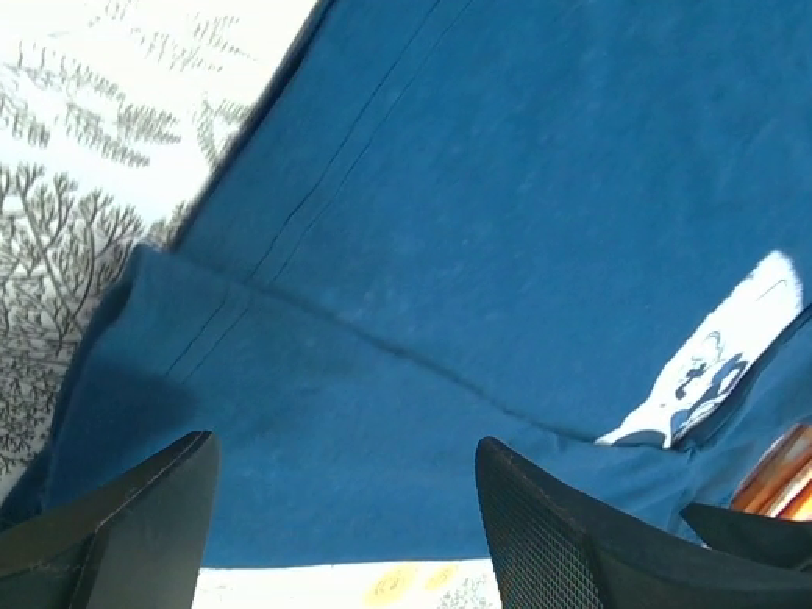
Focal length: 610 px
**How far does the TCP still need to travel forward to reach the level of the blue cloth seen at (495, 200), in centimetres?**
~6.8 centimetres

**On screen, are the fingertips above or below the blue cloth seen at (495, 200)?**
Below

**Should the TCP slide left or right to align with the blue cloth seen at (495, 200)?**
Right

